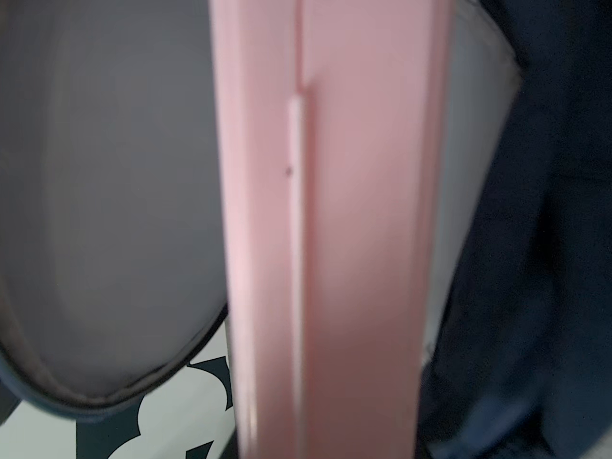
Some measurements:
Operator: Please verify whether the lens is less than 30 mm from pixel x=253, y=8. Write 1 for yes and 0 for no.
Robot: 0
Operator: Camera distance of pixel x=28, y=353 in mm?
Robot: approx. 142 mm
Operator: Can you see whether pixel x=84, y=219 or pixel x=262, y=432 is farther from the camera?
Robot: pixel x=84, y=219
Operator: the camera and pixel x=50, y=153 more than 100 mm apart? Write 1 for yes and 0 for no.
Robot: 1
